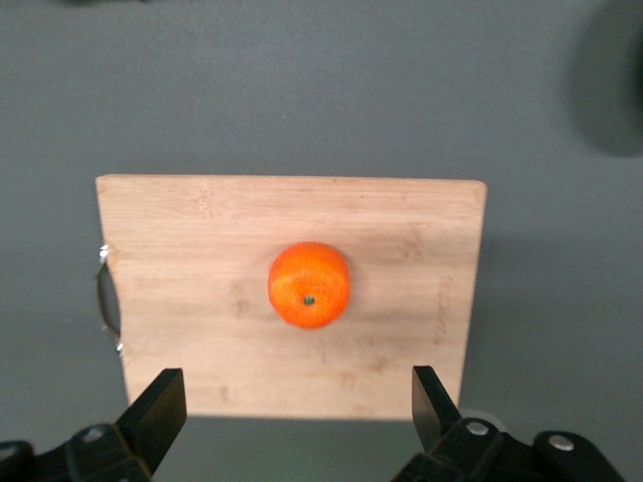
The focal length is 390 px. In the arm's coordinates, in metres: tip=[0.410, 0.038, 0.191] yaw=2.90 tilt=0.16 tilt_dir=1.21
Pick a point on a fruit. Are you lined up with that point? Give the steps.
Fruit: pixel (308, 276)
Going straight down, the gripper lands at: (313, 284)
Gap right in the image ≈ -0.003 m
Gap up in the image ≈ 0.005 m
Image right, in the arm's axes = (cos(yaw), sin(yaw)) = (cos(2.90), sin(2.90)) = (-0.971, 0.239)
Image up, in the arm's axes = (-sin(yaw), cos(yaw)) = (-0.239, -0.971)
Move = gap right * image right + gap up * image up = -0.003 * (-0.971, 0.239) + 0.005 * (-0.239, -0.971) = (0.002, -0.006) m
New position = tip + move = (0.410, 0.038) + (0.002, -0.006) = (0.412, 0.032) m
Length of the move = sqrt(0.002^2 + (-0.006)^2) = 0.006 m
Lined up (within 0.02 m)? 0.006 < 0.02, so yes
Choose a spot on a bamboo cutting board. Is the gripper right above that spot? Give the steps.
Bamboo cutting board: pixel (195, 241)
Going straight down, the gripper lands at: (313, 284)
Gap right in the image ≈ -0.106 m
Gap up in the image ≈ 0.022 m
Image right, in the arm's axes = (cos(yaw), sin(yaw)) = (cos(2.90), sin(2.90)) = (-0.971, 0.239)
Image up, in the arm's axes = (-sin(yaw), cos(yaw)) = (-0.239, -0.971)
Move = gap right * image right + gap up * image up = -0.106 * (-0.971, 0.239) + 0.022 * (-0.239, -0.971) = (0.098, -0.047) m
New position = tip + move = (0.410, 0.038) + (0.098, -0.047) = (0.508, -0.009) m
Length of the move = sqrt(0.098^2 + (-0.047)^2) = 0.109 m
Lined up (within 0.02 m)? 0.109 >= 0.02, so no
